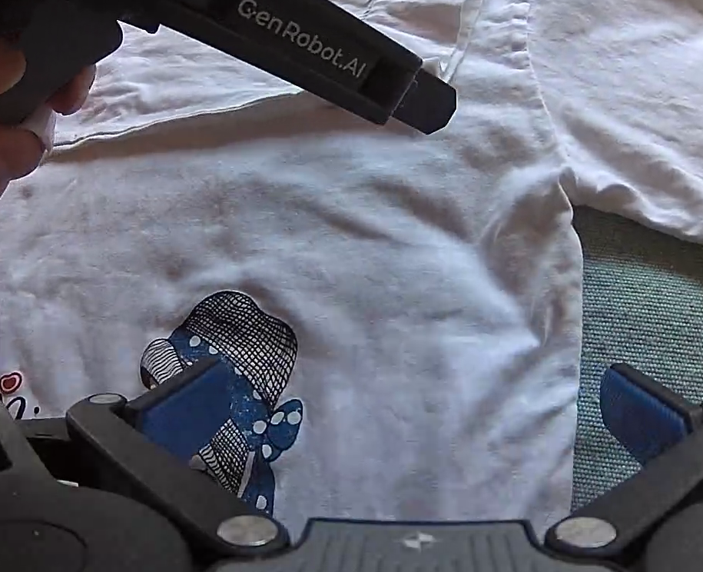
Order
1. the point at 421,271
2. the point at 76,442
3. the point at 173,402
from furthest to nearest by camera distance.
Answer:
the point at 421,271 > the point at 173,402 > the point at 76,442

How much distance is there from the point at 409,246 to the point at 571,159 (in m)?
0.064

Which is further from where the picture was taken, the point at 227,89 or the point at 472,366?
the point at 227,89

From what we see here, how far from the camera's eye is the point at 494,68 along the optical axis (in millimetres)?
217

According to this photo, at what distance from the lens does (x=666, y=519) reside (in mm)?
59

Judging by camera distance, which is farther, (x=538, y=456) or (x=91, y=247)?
(x=91, y=247)

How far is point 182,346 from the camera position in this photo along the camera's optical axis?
0.665 feet

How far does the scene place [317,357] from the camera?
186 mm

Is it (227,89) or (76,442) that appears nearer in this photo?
(76,442)

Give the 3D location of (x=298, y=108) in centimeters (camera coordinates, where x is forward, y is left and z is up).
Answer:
(23.6, 2.4, 7.5)

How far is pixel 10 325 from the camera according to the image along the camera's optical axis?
0.759 feet

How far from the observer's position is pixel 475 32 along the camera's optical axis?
231 mm

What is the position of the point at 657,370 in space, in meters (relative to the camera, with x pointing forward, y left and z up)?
(0.153, -0.091, -0.027)

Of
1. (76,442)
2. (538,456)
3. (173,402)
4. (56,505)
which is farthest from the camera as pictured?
(538,456)

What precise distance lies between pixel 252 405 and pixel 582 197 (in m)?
0.129

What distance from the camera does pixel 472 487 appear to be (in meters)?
0.152

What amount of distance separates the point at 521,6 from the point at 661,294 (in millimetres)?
150

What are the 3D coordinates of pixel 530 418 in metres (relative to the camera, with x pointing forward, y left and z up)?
(0.154, -0.050, -0.038)

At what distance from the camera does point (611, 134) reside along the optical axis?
0.614ft

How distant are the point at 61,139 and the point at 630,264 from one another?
0.282 metres

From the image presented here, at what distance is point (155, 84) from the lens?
0.911 feet

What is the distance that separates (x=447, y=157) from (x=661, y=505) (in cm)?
16.2

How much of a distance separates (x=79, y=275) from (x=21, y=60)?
0.144 m
